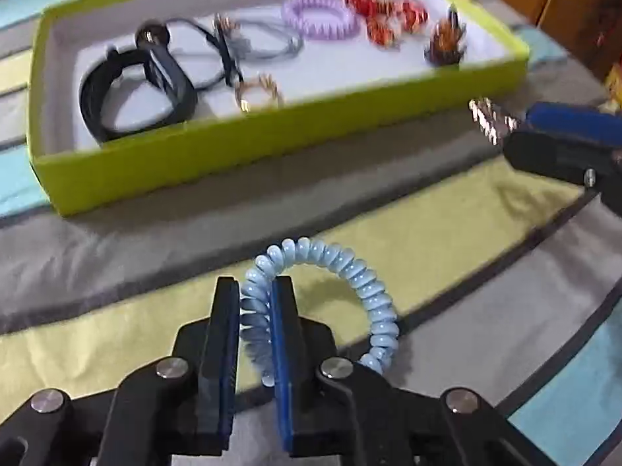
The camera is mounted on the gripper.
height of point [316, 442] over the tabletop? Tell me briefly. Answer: Its height is 0.055 m.
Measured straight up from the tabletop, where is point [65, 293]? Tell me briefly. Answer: It's 0.000 m up.
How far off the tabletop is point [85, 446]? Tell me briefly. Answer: It's 0.053 m up.
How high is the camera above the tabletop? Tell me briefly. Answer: It's 0.137 m up.
